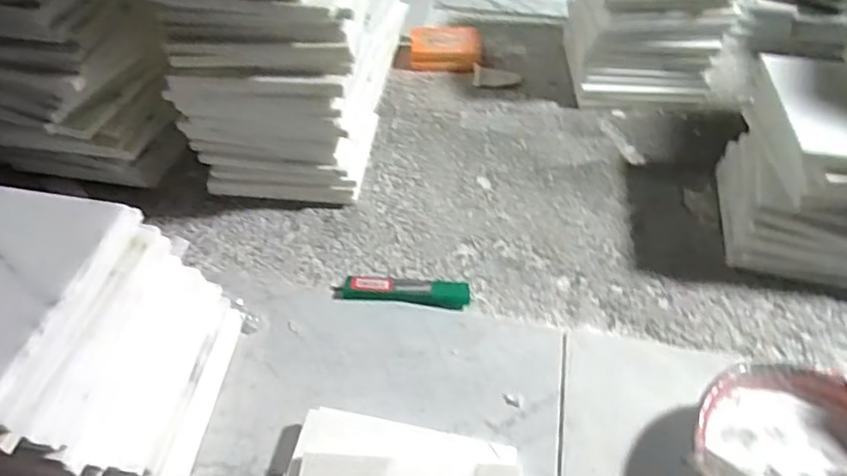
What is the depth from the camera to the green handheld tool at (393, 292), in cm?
55.0
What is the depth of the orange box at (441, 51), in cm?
82.4
